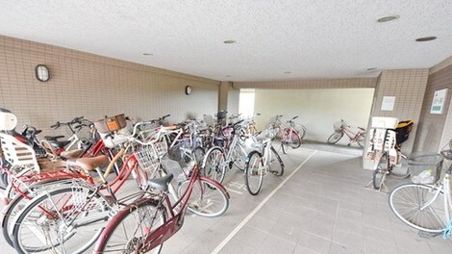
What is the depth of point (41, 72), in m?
3.431
